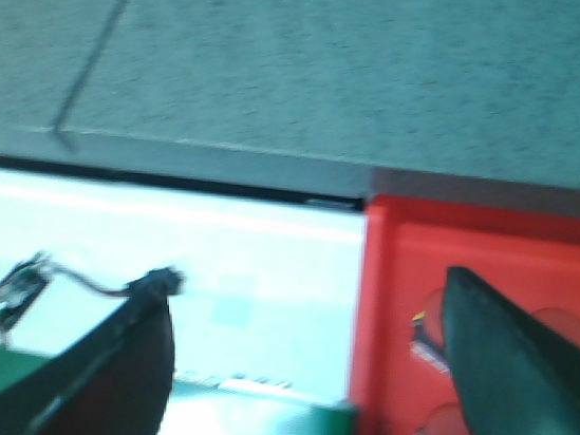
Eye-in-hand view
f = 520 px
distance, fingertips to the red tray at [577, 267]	34.2 centimeters
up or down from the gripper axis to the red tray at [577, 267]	down
